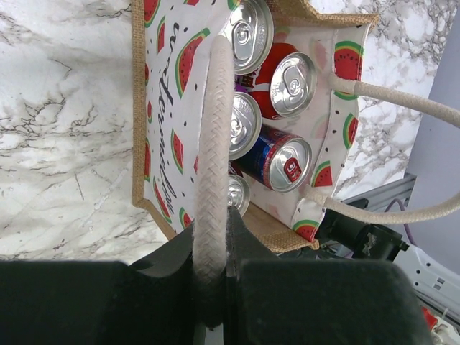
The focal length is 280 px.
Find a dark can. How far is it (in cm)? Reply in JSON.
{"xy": [278, 159], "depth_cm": 23.3}
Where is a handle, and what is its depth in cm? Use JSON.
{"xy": [428, 107], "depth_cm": 20.3}
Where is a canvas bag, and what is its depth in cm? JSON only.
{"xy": [302, 206], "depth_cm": 28.4}
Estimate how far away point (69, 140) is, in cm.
26.1
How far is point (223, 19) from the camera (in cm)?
14.7
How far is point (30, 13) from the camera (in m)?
0.214
